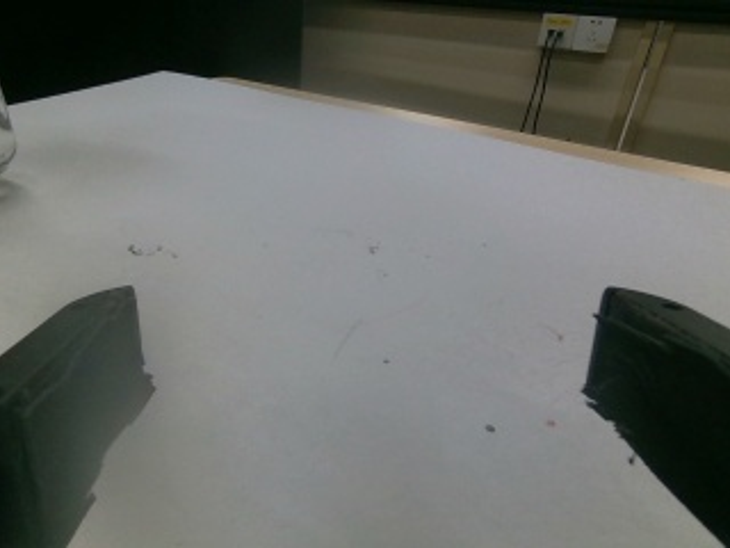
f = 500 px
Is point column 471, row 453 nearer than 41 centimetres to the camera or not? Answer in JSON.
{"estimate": true}
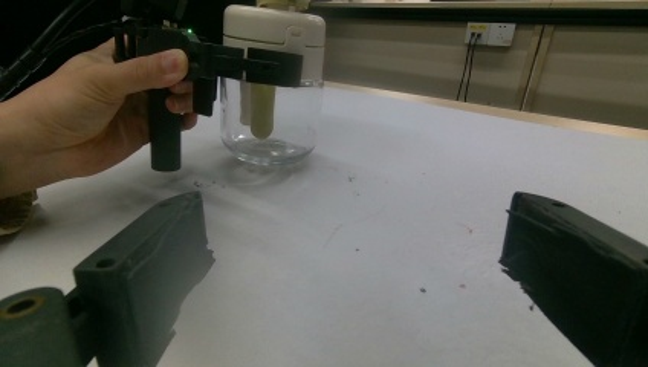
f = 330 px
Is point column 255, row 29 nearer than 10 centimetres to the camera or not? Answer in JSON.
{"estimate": false}
